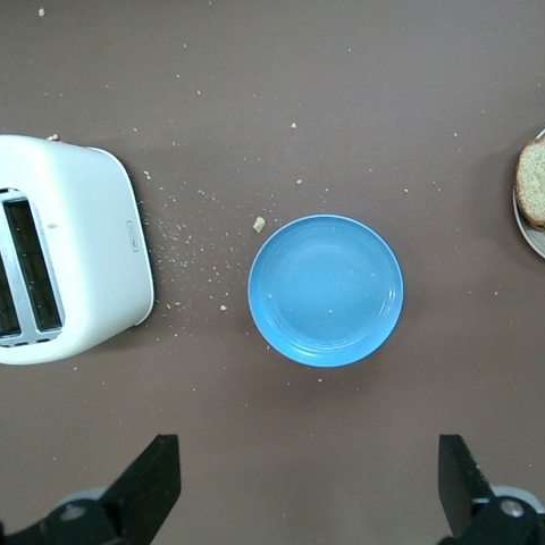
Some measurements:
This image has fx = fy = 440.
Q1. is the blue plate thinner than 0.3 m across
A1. Yes.

